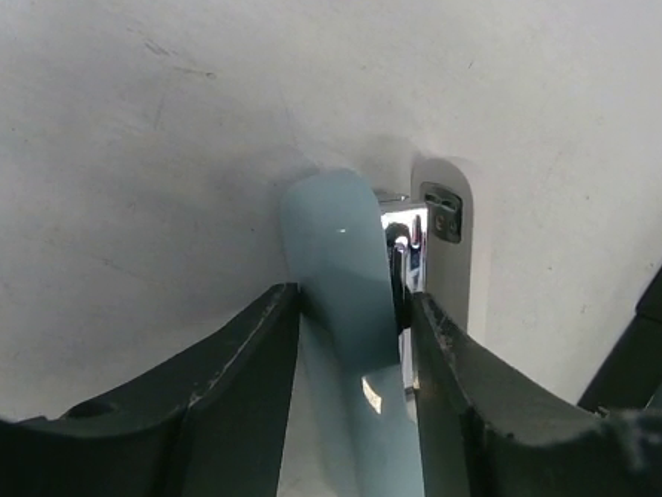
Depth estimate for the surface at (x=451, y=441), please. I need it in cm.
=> Around 7.2 cm.
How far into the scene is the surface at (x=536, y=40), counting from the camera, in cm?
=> Around 17.2 cm.
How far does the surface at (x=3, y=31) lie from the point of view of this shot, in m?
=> Around 0.117 m.
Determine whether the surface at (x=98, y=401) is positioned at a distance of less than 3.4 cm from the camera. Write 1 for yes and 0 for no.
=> 0
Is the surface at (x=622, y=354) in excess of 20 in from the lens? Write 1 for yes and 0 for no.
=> 0
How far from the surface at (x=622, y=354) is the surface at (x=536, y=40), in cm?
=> Around 13.0 cm.
